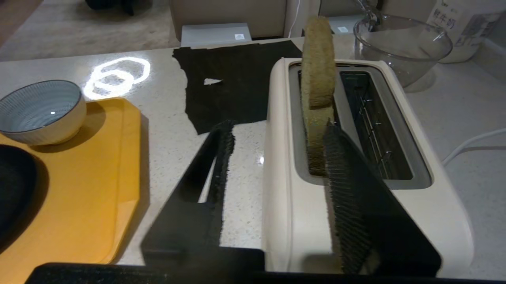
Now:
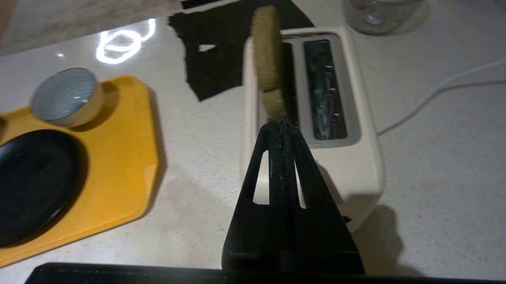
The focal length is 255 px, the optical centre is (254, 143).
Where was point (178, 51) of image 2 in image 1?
[179, 81]
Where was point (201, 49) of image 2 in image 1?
[205, 82]
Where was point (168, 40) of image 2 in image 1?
[170, 71]
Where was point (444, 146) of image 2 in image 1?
[476, 210]
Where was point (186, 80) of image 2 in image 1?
[185, 111]
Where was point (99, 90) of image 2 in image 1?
[82, 108]
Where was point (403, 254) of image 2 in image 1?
out of view
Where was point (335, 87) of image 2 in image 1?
[382, 122]
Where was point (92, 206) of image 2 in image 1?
[34, 251]
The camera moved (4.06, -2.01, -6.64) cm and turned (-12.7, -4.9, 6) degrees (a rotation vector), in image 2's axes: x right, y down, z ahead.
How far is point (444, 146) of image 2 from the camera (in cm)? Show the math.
Same point in image 1: (476, 210)
Lens distortion: small
With the camera's turn undone = (476, 210) rotated by (12.7, 4.9, -6) degrees = (515, 129)
Parallax in x = 515 - 444 = 71 px
Pixels from centre = 515 - 254 = 261 px
Depth = (focal length * move right - pixels from centre * move ahead) / parallax = (255 * 4.06 - 261 * (-6.64)) / 71 = (1035.3 - (-1733.04)) / 71 = 2768.34 / 71 = 39.0 cm
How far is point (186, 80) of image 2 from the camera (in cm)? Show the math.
Same point in image 1: (185, 111)
Lens distortion: small
With the camera's turn undone = (185, 111) rotated by (12.7, 4.9, -6) degrees = (199, 59)
Parallax in y = 59 - 80 = -21 px
Pixels from centre = 59 - 143 = -84 px
Depth = (focal length * move down - pixels from centre * move ahead) / parallax = (255 * (-2.01) - (-84) * (-6.64)) / (-21) = (-512.55 - 557.76) / (-21) = -1070.31 / (-21) = 51.0 cm
